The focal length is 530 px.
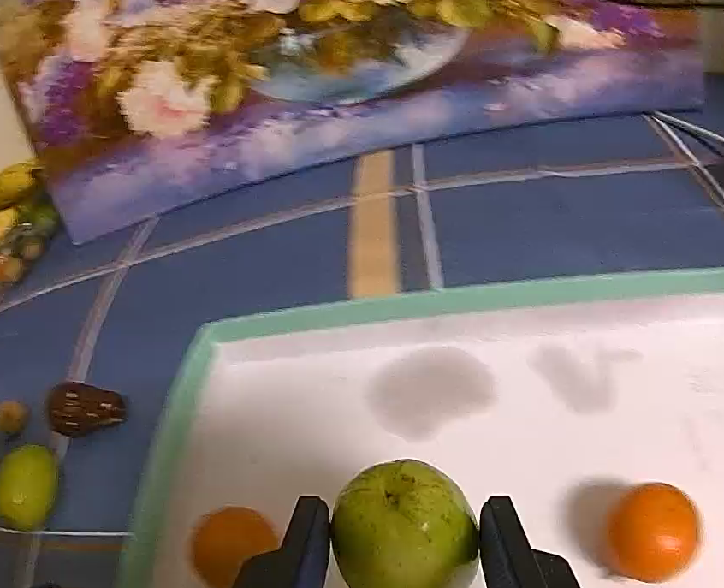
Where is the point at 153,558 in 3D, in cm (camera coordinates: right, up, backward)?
(-9.2, -10.9, -19.0)

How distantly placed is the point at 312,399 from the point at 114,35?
1.139ft

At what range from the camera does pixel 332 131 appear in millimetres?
405

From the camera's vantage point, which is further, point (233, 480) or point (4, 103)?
point (4, 103)

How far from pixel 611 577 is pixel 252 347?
0.656ft

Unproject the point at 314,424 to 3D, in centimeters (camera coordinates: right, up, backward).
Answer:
(-2.2, -6.0, -23.7)

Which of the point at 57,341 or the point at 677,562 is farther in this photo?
the point at 57,341

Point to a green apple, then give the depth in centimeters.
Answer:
[403, 537], 9.8 centimeters

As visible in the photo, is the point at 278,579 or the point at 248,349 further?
the point at 248,349

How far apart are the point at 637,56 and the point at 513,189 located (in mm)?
175

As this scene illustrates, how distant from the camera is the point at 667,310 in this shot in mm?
218

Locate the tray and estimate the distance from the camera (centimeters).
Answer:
(486, 294), 23.2 centimeters

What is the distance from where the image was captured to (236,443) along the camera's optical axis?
241 mm

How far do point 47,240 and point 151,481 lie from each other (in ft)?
1.349

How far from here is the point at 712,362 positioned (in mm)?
200

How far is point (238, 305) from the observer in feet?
1.025

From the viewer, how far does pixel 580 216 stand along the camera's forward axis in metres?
0.294

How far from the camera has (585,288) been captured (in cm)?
22.1

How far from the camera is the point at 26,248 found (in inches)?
18.54
